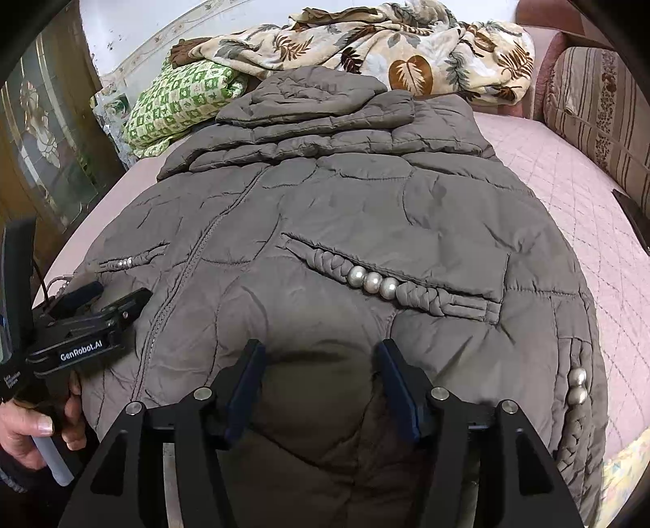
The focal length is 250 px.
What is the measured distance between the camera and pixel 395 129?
23.9cm

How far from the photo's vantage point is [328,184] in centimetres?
19.9

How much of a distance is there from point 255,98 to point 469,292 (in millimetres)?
397

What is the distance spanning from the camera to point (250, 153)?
0.279 metres

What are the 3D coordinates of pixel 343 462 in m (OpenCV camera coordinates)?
(0.009, 0.075, 0.082)

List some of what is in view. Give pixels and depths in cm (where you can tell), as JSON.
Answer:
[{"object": "pink bedspread", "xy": [569, 195]}, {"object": "grey quilted coat", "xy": [325, 211], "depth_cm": 17.1}]

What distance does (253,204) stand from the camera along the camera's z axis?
0.203m

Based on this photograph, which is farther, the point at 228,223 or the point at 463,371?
the point at 228,223

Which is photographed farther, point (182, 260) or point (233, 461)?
point (182, 260)

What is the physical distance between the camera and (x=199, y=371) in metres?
0.113

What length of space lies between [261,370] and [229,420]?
0.039 m

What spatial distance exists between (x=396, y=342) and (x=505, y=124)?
0.575 metres

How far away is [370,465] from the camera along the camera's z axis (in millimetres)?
79

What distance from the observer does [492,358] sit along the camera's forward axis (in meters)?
0.083

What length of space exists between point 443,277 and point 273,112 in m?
0.286

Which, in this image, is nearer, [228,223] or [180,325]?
[180,325]

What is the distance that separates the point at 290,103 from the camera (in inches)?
10.37

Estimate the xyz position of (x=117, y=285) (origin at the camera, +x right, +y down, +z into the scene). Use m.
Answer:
(-0.192, 0.005, 0.179)
